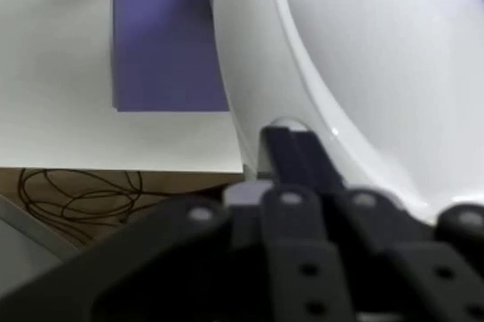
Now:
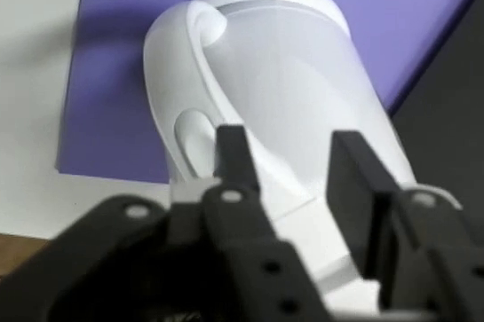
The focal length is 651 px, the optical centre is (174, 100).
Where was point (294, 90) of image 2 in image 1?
[392, 58]
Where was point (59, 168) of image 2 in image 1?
[118, 106]
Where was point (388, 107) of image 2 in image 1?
out of view
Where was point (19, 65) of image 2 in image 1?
[55, 10]
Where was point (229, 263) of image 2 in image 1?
on the gripper
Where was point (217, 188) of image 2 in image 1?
on the gripper
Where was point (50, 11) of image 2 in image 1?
out of view
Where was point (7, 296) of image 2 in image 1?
on the gripper
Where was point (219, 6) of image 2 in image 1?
out of view
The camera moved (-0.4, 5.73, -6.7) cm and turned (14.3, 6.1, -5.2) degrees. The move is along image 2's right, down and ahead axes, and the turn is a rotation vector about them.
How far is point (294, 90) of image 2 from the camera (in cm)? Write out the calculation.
In image 1: (392, 58)
Lens distortion: small
Corrected for the turn = (392, 58) rotated by (-14.3, -6.1, 5.2) degrees = (316, 237)
Shift in y = 237 - 90 = 147 px
Pixels from centre = 237 - 100 = 137 px
Depth = (focal length * move down - pixels from centre * move ahead) / shift = (651 * 5.73 - 137 * (-6.7)) / 147 = (3730.23 - (-917.9)) / 147 = 4648.13 / 147 = 31.6 cm
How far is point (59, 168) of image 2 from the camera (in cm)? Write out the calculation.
In image 1: (118, 106)
Lens distortion: small
Corrected for the turn = (118, 106) rotated by (-14.3, -6.1, 5.2) degrees = (36, 265)
Shift in y = 265 - 168 = 97 px
Pixels from centre = 265 - 100 = 165 px
Depth = (focal length * move down - pixels from centre * move ahead) / shift = (651 * 5.73 - 165 * (-6.7)) / 97 = (3730.23 - (-1105.5)) / 97 = 4835.73 / 97 = 49.9 cm
